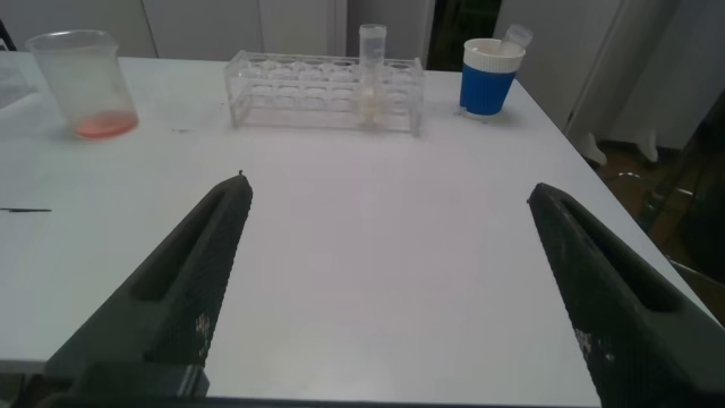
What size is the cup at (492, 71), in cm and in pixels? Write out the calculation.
Physical size: about 10.2 cm
Endpoints: (489, 114), (495, 39)
Size in the image = sqrt((495 - 489)^2 + (114 - 39)^2) = 75 px
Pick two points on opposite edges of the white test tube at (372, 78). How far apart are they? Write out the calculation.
Physical size: about 11.5 cm
Endpoints: (372, 24), (372, 124)
Size in the image = 124 - 24 = 100 px
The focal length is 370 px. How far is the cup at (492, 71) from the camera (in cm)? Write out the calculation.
Distance from the camera = focal length * physical size / size in the image = 370 * 10.2 / 75 = 50.3 cm
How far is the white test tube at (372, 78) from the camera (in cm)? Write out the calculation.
Distance from the camera = focal length * physical size / size in the image = 370 * 11.5 / 100 = 42.5 cm
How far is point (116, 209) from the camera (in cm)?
34.0
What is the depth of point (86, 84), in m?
0.398
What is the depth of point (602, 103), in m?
1.596
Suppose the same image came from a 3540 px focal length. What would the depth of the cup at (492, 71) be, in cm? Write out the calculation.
Distance from the camera = focal length * physical size / size in the image = 3540 * 10.2 / 75 = 481.4 cm
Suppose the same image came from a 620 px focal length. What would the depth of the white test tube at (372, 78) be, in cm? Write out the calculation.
Distance from the camera = focal length * physical size / size in the image = 620 * 11.5 / 100 = 71.3 cm
